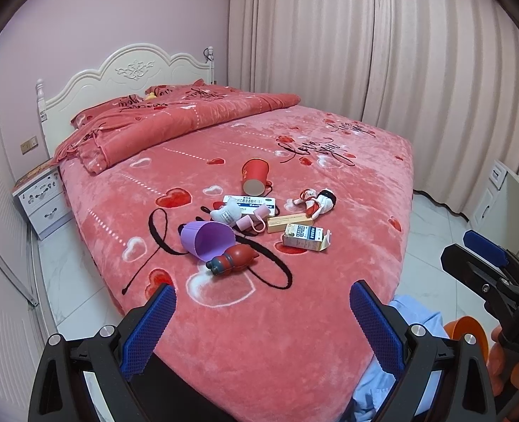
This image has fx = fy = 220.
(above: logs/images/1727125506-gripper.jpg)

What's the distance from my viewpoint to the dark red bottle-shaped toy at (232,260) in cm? 32.4 cm
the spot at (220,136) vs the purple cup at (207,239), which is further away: The spot at (220,136)
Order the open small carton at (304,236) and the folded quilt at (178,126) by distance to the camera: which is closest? The open small carton
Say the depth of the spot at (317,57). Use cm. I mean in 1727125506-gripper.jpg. 162.6 cm
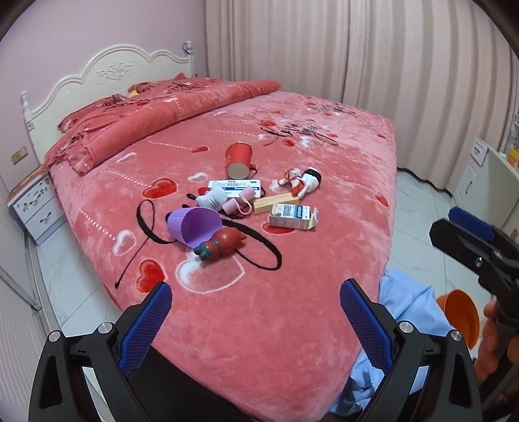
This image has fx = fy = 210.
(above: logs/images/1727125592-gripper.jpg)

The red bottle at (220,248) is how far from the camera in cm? 31.0 cm
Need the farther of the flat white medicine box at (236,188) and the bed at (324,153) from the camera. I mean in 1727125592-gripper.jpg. The bed
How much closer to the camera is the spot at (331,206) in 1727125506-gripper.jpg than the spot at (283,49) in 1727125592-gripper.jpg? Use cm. 115.1 cm
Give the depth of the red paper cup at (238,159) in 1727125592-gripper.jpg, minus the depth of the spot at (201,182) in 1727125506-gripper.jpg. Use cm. -9.6 cm
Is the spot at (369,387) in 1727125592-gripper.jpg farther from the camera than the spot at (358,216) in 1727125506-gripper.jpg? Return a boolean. False
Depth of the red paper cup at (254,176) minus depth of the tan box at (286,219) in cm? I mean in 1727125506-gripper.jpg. 7.0 cm
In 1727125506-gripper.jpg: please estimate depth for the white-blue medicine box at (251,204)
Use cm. 45.8 cm
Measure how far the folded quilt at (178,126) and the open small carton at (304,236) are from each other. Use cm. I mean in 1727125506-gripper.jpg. 82.0 cm
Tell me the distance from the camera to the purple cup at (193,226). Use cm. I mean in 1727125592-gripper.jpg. 33.1 cm
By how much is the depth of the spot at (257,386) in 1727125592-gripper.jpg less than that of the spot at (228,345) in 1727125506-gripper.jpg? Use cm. 5.3 cm
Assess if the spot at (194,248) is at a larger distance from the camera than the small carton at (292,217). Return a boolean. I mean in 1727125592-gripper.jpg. False
